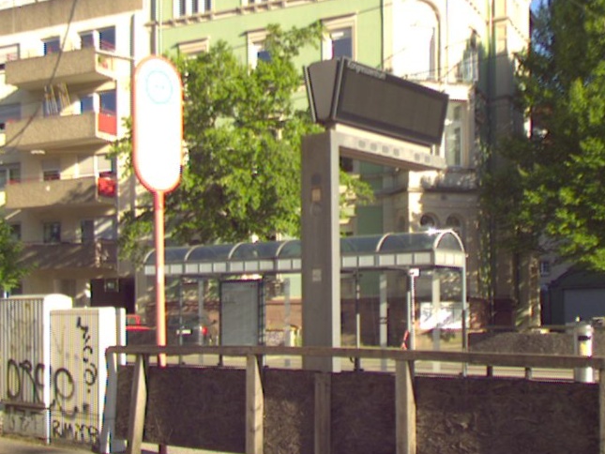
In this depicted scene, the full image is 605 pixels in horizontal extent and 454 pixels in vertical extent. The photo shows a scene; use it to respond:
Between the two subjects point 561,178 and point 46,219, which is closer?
point 561,178

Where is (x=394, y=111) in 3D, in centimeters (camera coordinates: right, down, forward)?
(75, -92, 785)

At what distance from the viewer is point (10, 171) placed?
44.1 meters

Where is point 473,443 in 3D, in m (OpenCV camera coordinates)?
(1.12, 1.38, 6.10)

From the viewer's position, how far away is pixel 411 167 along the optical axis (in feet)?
27.4

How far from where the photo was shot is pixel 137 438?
26.7 feet

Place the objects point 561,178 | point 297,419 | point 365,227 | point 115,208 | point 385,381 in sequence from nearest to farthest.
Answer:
point 385,381 → point 297,419 → point 561,178 → point 365,227 → point 115,208

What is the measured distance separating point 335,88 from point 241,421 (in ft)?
8.69

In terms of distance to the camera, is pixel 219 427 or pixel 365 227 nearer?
pixel 219 427

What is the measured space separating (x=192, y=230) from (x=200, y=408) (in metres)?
24.3

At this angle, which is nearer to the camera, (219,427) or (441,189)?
(219,427)

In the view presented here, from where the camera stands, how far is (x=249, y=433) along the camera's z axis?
7265 millimetres

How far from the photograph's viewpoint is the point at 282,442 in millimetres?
7164

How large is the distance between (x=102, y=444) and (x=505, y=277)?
33.6m

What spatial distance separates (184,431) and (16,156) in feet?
127

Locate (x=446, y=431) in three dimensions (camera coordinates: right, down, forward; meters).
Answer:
(0.96, 1.33, 6.24)

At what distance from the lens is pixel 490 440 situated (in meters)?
6.02

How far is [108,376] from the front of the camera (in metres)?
8.61

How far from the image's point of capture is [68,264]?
40296mm

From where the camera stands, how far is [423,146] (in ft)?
27.4

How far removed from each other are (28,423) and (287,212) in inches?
859

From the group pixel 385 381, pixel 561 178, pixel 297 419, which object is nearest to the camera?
pixel 385 381

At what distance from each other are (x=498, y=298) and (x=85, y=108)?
2057cm
